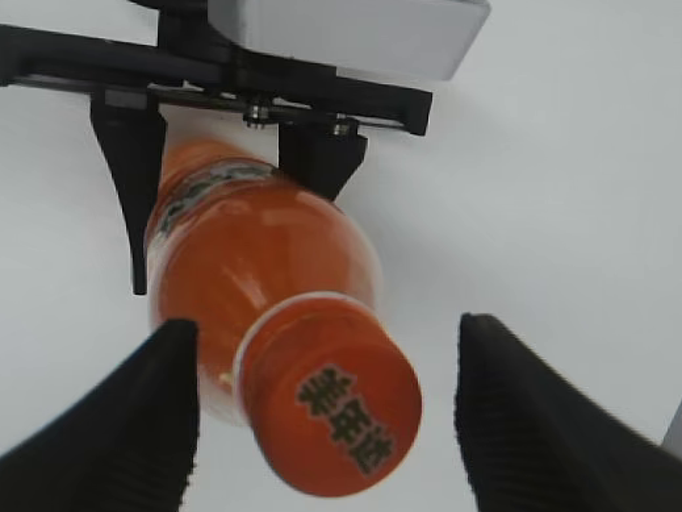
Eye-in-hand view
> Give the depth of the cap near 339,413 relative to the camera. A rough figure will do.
107 millimetres
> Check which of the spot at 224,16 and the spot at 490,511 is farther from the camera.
The spot at 224,16
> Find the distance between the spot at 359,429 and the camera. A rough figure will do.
109 millimetres
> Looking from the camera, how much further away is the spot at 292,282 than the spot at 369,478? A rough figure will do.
24 millimetres
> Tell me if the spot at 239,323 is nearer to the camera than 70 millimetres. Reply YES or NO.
NO
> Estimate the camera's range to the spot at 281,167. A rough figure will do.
277 millimetres
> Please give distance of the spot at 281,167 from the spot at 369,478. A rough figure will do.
184 millimetres
